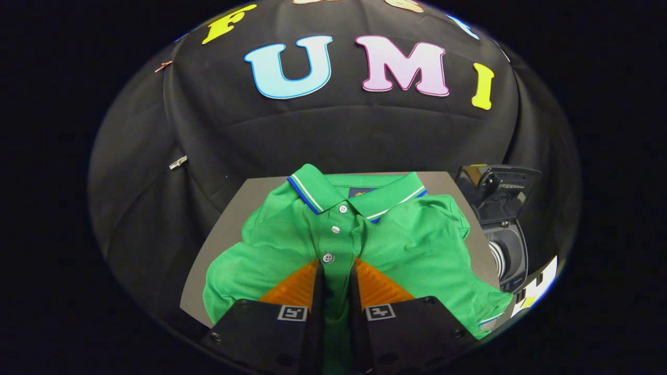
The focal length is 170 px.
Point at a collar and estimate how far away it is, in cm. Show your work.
Position in the image: (318, 188)
Edge pixels: (295, 189), (410, 198)
Size in pixels = sqrt((410 - 295)^2 + (198 - 189)^2) = 115 px
Real size ≈ 13.7 cm
Depth = focal length * real size / size in pixels = 170 * 13.7 / 115 = 20.3 cm
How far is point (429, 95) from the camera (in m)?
0.504
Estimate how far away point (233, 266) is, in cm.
12.4
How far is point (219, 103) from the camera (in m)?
0.475
